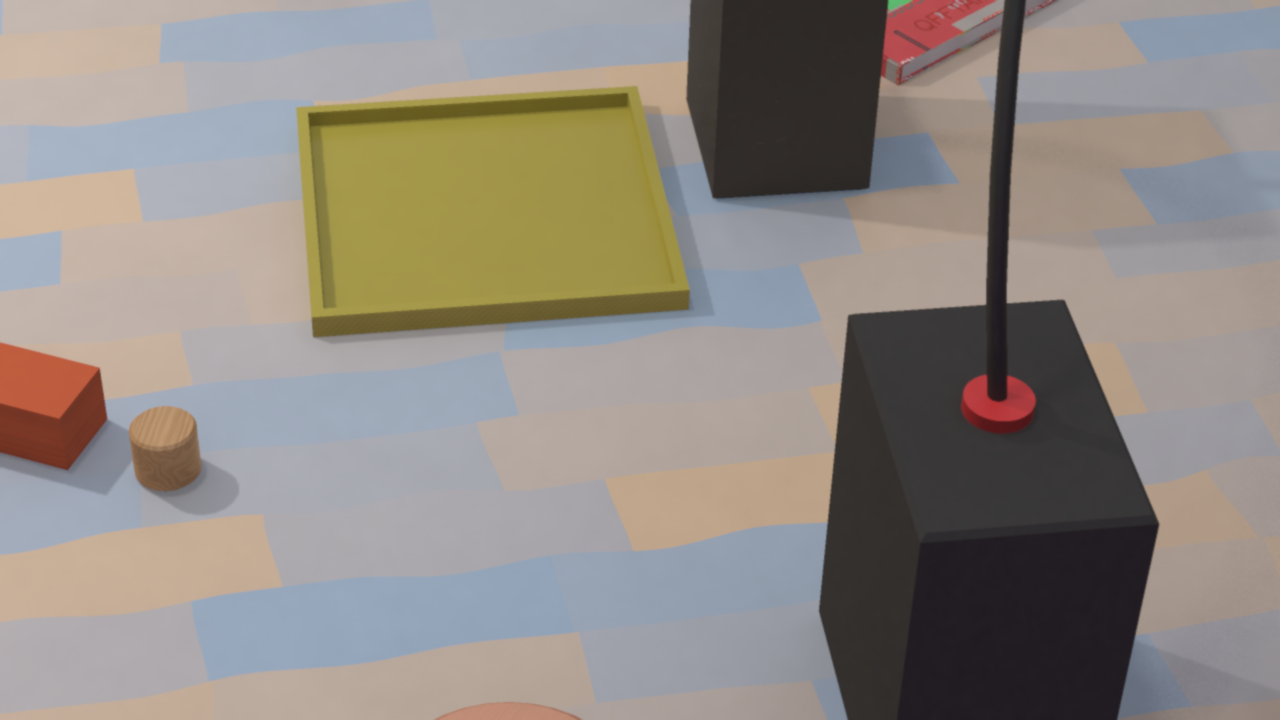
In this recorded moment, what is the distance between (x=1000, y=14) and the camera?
3.909ft

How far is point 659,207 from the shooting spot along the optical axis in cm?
106.4

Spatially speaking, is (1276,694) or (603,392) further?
(603,392)

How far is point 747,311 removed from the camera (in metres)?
1.028

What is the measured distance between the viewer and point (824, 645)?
88.6 centimetres

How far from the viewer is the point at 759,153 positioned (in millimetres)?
1072

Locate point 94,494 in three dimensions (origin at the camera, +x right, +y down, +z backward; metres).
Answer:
(-0.203, 0.050, -0.936)

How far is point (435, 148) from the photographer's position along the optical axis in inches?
43.51

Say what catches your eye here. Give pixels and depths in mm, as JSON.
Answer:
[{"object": "tray", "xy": [484, 212], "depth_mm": 1070}]

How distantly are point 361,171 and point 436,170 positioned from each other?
32 mm

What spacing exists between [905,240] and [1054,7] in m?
0.207

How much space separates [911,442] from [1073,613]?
7.1 centimetres

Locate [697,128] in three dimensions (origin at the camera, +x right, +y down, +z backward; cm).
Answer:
(2.5, -10.2, -111.3)

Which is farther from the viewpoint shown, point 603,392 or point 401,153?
point 401,153

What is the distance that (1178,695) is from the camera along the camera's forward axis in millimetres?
872

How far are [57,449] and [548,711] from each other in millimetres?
241

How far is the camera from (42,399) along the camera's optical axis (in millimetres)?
937

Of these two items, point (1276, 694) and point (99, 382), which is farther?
point (99, 382)
